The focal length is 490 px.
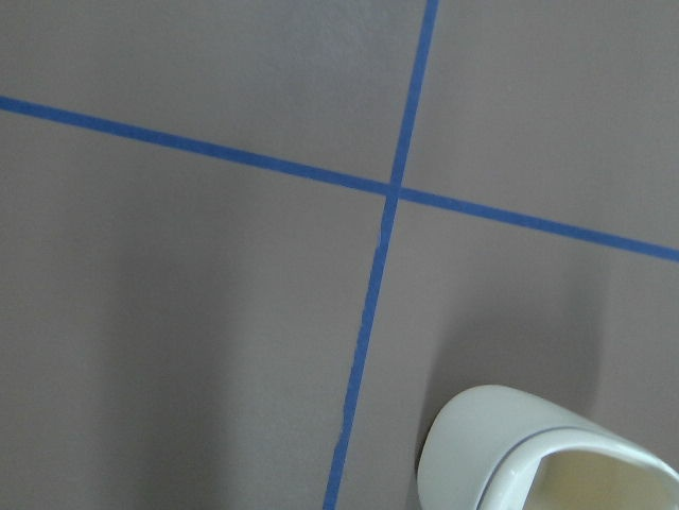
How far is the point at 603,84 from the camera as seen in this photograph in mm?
417

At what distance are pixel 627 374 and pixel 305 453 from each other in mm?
281

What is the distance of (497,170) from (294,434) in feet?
0.885

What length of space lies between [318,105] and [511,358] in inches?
10.26

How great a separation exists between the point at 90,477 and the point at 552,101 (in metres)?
0.475

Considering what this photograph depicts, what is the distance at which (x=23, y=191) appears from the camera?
367 millimetres

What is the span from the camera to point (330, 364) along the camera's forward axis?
0.393 m

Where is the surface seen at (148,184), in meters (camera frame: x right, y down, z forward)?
(-0.148, -0.053, 0.377)

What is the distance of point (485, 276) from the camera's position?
406 millimetres

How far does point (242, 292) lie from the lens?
0.385 metres

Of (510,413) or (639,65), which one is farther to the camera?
(639,65)

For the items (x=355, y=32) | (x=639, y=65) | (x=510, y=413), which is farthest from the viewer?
(x=639, y=65)

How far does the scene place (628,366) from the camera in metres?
0.420

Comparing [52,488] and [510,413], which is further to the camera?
[52,488]

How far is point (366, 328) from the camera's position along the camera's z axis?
396mm

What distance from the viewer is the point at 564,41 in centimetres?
41.3

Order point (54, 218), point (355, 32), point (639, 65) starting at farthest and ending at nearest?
point (639, 65), point (355, 32), point (54, 218)

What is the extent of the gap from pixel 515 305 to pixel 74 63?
39.6 centimetres

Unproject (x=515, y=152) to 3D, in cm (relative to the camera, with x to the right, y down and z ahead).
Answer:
(14.5, -8.4, 40.8)

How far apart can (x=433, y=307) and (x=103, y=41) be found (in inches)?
12.99

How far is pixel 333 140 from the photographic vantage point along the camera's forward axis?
0.392 m

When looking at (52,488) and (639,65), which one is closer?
(52,488)

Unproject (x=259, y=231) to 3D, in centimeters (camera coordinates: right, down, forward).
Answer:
(-6.4, -1.8, 38.6)
